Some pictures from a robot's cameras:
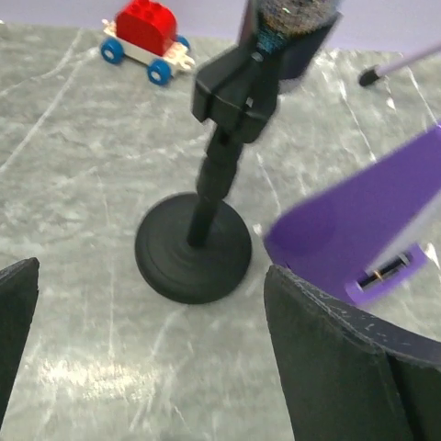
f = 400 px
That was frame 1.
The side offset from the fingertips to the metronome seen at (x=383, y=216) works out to 0.145 m to the right.
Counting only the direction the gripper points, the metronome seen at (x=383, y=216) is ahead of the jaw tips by 0.085 m.
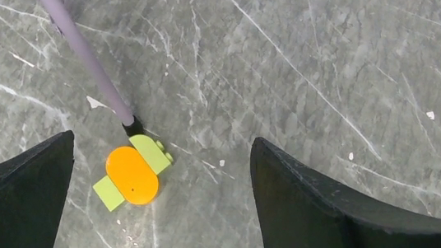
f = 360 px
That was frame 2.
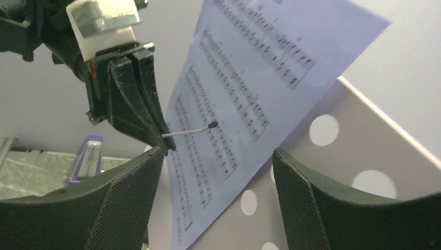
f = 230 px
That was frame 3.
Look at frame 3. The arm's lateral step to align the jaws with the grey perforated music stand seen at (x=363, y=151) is 0.084 m to the right.
